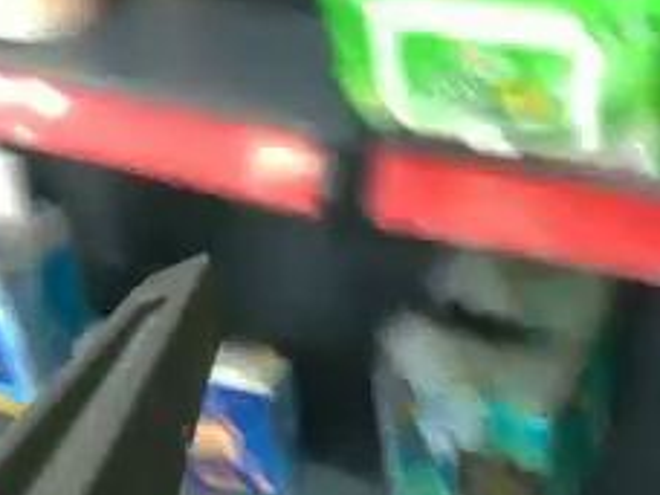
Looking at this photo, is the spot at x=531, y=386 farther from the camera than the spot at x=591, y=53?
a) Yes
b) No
a) Yes
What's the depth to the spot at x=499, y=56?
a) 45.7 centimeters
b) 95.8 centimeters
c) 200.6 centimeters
a) 45.7 centimeters
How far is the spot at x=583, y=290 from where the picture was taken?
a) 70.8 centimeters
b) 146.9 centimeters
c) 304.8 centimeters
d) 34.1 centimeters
a) 70.8 centimeters
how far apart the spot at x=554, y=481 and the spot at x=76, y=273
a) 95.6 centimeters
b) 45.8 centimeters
b) 45.8 centimeters
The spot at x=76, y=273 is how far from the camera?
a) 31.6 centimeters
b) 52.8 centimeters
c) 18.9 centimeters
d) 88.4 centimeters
d) 88.4 centimeters
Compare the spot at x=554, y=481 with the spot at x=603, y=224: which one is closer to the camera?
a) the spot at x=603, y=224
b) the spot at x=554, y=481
a) the spot at x=603, y=224
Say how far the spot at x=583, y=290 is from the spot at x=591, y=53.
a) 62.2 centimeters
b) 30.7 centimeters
b) 30.7 centimeters
